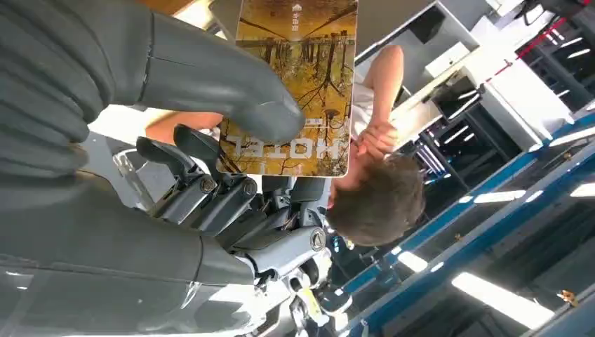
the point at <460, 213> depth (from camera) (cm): 413.0
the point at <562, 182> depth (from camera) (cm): 344.4
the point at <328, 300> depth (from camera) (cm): 207.7
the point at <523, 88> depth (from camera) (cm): 469.2
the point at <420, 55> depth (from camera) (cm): 270.4
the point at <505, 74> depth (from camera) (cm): 480.0
